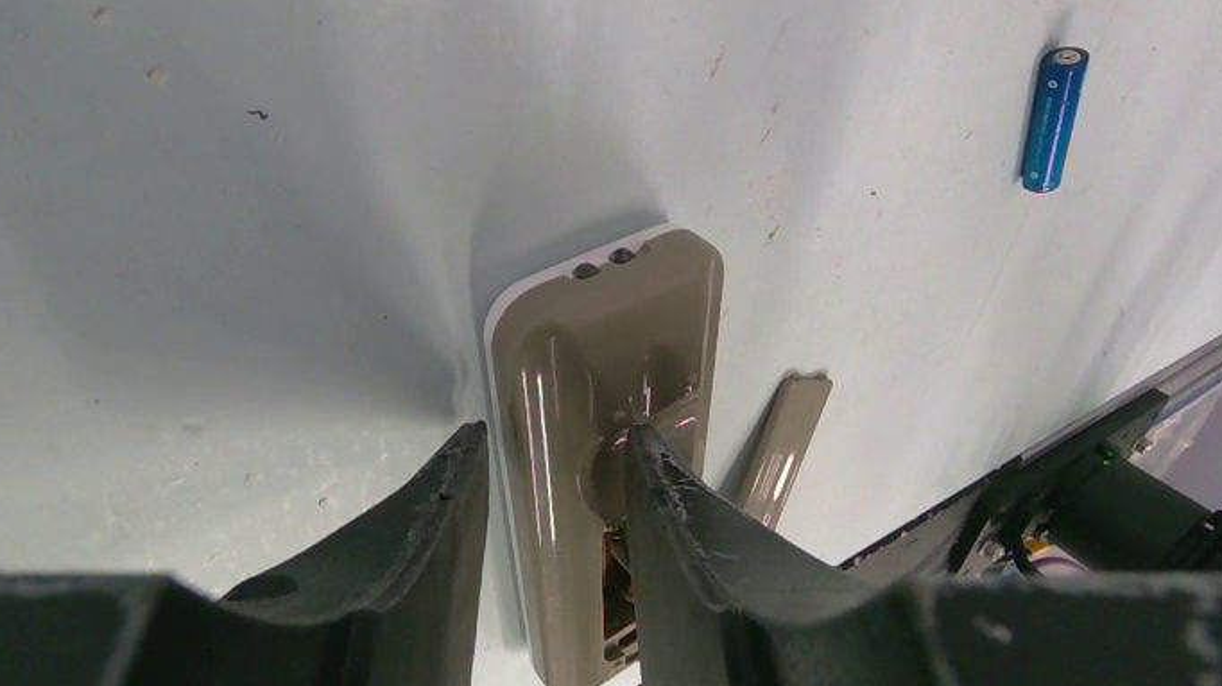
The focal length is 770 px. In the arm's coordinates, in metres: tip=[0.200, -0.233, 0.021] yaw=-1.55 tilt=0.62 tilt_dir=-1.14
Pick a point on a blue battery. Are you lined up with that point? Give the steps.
Blue battery: pixel (1063, 65)
Spot straight below the gripper: (556, 441)
Offset right in the picture ~ 0.166 m
Offset up in the picture ~ 0.042 m
Picture right, in the arm's axes = (cos(yaw), sin(yaw)) = (cos(-1.55), sin(-1.55)) = (0.021, -1.000)
Picture up, in the arm's axes = (-sin(yaw), cos(yaw)) = (1.000, 0.021)
Move = offset right * picture right + offset up * picture up = 0.166 * (0.021, -1.000) + 0.042 * (1.000, 0.021) = (0.045, -0.165) m
Target = tip + move = (0.200, -0.233) + (0.045, -0.165) = (0.245, -0.398) m
Distance to move = sqrt(0.045**2 + (-0.165)**2) = 0.171 m
Lined up (within 0.02 m)? 0.171 >= 0.02, so no
